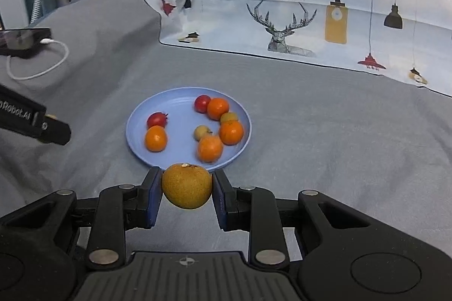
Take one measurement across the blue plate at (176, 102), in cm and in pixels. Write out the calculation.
Actual span ≈ 19.7 cm
Opposite edges: (126, 125), (251, 131)
Span in the image = √((251 - 126)² + (131 - 125)²) = 125 px
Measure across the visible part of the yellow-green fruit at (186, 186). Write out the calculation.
Actual span ≈ 2.2 cm
Opposite edges: (186, 163), (186, 209)
Span in the image = 209 - 163 = 46 px
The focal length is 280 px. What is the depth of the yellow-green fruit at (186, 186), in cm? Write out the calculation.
Distance from the camera = focal length · actual span / span in the image = 280 · 2.2 / 46 = 13.4 cm
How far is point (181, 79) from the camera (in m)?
0.59
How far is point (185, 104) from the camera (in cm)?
50.6
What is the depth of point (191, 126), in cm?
46.5
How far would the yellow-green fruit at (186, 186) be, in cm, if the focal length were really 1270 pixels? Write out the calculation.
Distance from the camera = focal length · actual span / span in the image = 1270 · 2.2 / 46 = 60.7 cm
